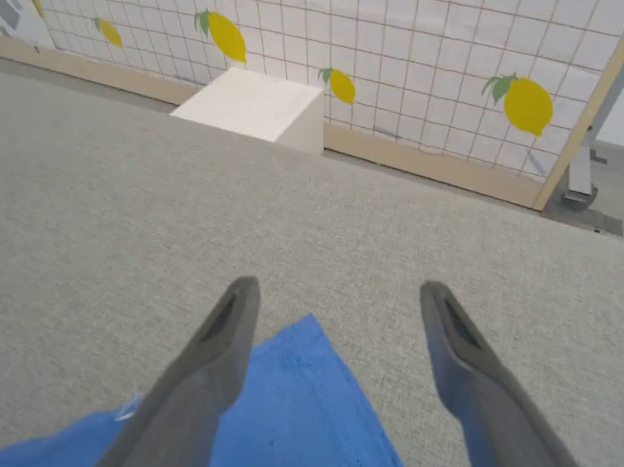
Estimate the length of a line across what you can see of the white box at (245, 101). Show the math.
Real size ≈ 25.3 cm
Opposite edges: (201, 89), (323, 123)
Size in the image = sqrt((323 - 201)^2 + (123 - 89)^2) = 127 px
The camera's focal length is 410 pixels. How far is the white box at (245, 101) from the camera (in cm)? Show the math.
Depth = focal length * real size / size in the image = 410 * 25.3 / 127 = 81.7 cm
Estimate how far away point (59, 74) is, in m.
1.126
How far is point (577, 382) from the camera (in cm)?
20.0
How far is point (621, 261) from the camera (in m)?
0.262
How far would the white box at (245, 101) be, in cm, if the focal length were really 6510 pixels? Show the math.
Depth = focal length * real size / size in the image = 6510 * 25.3 / 127 = 1296.9 cm
